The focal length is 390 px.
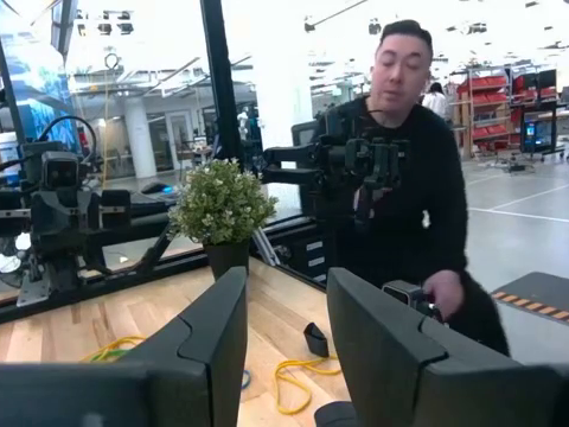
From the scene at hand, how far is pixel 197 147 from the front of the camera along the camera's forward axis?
11.627 feet

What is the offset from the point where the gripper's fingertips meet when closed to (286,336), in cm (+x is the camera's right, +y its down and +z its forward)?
(0.0, 10.9, 29.3)

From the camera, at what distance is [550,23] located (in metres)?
4.25

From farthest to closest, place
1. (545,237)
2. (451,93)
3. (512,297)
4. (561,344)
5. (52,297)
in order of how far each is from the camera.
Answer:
(451,93) > (545,237) > (512,297) > (561,344) > (52,297)

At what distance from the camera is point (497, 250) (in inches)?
99.12

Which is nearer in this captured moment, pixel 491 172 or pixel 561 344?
pixel 561 344

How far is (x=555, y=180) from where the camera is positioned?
3949 mm

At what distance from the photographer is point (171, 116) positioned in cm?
348.6

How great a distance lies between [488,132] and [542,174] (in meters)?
0.70

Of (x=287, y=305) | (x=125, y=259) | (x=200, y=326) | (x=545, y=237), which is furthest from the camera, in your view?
(x=545, y=237)

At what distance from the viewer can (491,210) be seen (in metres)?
3.21

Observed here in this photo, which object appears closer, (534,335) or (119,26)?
(534,335)

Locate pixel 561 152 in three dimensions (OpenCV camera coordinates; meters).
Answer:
(3.036, -0.672, 4.461)

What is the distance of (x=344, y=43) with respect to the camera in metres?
4.17

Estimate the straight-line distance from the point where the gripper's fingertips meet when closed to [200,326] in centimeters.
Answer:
4.4

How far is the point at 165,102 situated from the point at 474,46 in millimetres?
3341

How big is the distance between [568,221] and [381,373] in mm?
3508

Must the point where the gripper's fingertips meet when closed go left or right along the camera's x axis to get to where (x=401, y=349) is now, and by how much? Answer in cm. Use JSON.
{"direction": "right", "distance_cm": 1.9}

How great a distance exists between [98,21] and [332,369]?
3719mm

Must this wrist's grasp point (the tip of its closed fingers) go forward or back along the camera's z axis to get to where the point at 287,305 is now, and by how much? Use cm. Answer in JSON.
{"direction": "forward", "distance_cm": 35.0}

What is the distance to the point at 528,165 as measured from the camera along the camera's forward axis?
4.50 meters

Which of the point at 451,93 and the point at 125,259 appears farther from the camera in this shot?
the point at 451,93

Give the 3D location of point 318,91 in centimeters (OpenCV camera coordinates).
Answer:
(35.5, -132.1, 422.9)

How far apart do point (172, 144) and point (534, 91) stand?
389.3cm

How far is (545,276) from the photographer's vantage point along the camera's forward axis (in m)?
2.19

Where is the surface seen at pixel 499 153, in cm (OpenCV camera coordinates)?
(241.0, -67.4, 451.5)

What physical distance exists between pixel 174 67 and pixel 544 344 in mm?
3267
